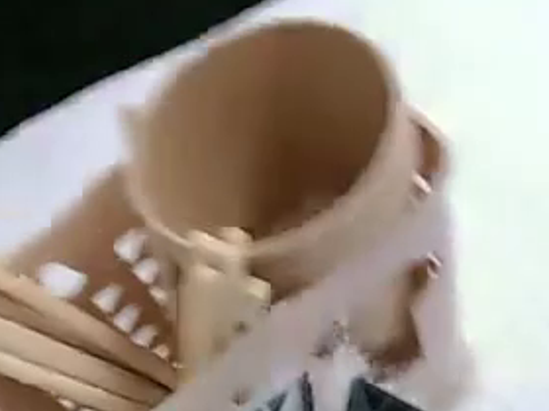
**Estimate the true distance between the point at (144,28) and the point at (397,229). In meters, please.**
0.631 m.

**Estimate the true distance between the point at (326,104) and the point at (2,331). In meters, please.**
0.111 m.

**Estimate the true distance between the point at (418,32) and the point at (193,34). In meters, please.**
0.406 m.

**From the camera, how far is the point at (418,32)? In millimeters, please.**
490 mm.

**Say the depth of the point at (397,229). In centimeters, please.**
23.6 cm.

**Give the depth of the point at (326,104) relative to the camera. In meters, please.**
0.263 m.

